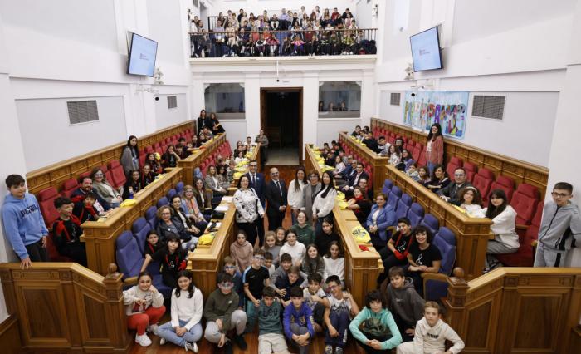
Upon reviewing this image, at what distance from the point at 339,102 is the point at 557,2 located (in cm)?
997

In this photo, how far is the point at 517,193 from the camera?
5.61 m

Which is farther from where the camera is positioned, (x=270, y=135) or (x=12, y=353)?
(x=270, y=135)

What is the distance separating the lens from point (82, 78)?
6699 mm

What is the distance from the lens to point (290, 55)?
1391 centimetres

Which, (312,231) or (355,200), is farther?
(355,200)

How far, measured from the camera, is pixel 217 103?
49.1 ft

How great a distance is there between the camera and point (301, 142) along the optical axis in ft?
48.5

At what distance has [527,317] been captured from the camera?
3.65 metres

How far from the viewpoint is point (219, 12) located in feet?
53.9

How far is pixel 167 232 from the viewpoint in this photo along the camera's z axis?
17.0 ft

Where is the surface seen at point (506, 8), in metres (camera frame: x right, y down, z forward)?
(3.67, -2.85, 6.15)

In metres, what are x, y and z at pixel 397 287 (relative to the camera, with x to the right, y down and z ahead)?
(1.17, 1.20, 3.95)

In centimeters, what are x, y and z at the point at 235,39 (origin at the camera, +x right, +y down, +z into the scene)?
(-213, -530, 1400)

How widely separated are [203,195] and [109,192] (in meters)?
1.89

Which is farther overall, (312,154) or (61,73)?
(312,154)

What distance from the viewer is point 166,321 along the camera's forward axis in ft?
14.2

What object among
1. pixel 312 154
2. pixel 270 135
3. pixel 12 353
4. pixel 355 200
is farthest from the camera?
pixel 270 135

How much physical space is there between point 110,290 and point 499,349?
3.98m

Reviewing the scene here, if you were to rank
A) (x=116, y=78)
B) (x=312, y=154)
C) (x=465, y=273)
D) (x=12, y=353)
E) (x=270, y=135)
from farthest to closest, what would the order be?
(x=270, y=135) → (x=312, y=154) → (x=116, y=78) → (x=465, y=273) → (x=12, y=353)

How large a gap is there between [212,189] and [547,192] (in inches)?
234

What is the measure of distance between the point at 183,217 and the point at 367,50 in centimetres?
1063

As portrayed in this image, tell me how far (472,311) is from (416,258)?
0.99 m
